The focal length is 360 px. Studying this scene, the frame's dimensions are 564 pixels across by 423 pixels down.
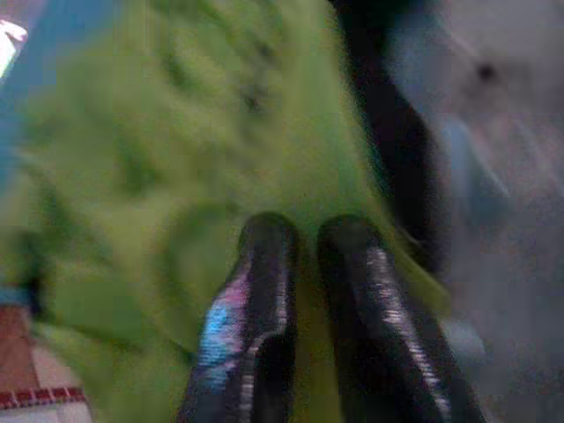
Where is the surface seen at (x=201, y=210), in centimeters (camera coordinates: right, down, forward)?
(-2.6, 0.0, 11.3)

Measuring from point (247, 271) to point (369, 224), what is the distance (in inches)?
1.30

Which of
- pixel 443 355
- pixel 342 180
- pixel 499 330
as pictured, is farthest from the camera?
pixel 499 330

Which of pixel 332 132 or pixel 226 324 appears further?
pixel 332 132

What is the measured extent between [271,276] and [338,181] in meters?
0.041

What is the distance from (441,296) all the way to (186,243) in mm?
76

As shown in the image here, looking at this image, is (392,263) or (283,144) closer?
(392,263)

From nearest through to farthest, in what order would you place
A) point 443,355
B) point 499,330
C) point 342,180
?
point 443,355
point 342,180
point 499,330

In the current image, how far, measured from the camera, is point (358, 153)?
0.325 ft

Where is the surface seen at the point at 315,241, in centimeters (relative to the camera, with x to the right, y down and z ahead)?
(0.8, 0.8, 9.7)

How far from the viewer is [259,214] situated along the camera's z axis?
0.092 meters

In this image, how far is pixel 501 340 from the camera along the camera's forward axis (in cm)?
56.4

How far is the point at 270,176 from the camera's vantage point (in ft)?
0.347

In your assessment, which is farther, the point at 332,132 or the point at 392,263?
the point at 332,132

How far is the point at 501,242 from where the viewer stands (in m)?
0.599

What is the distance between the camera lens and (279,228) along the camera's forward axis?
0.083 m

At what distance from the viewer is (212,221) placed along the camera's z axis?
11.1 centimetres

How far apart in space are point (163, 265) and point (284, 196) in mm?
41

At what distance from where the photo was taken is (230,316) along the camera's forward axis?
0.198 ft

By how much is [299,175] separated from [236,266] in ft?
0.125

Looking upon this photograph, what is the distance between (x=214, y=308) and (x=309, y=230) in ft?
0.142

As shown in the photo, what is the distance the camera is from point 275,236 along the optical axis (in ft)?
0.260

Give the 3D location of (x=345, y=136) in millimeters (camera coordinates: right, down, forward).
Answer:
(17, -21, 100)
